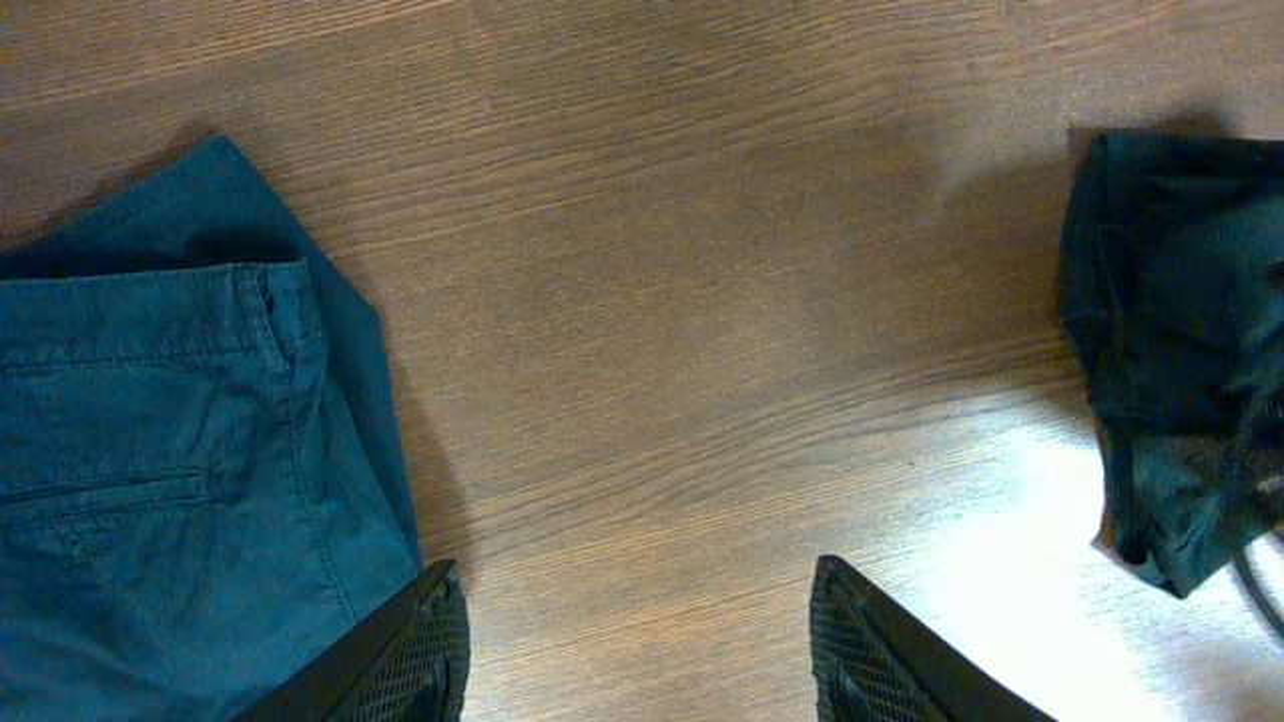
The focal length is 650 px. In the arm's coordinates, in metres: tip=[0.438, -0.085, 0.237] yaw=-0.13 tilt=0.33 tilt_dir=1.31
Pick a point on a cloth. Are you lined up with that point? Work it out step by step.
Cloth: at (1174, 219)
Going straight down, the gripper lands at: (621, 368)
Error right in the image ~ 0.271 m
Error up in the image ~ 0.077 m
Image right, in the arm's axes = (cos(yaw), sin(yaw)) = (cos(-0.13), sin(-0.13)) = (0.992, -0.130)
Image up, in the arm's axes = (-sin(yaw), cos(yaw)) = (0.130, 0.992)
Move = error right * image right + error up * image up = 0.271 * (0.992, -0.130) + 0.077 * (0.130, 0.992) = (0.279, 0.041) m
Goal = tip + move = (0.438, -0.085) + (0.279, 0.041) = (0.717, -0.044) m
Length of the move = sqrt(0.279**2 + 0.041**2) = 0.282 m
Lined up (within 0.02 m)? 0.282 >= 0.02, so no
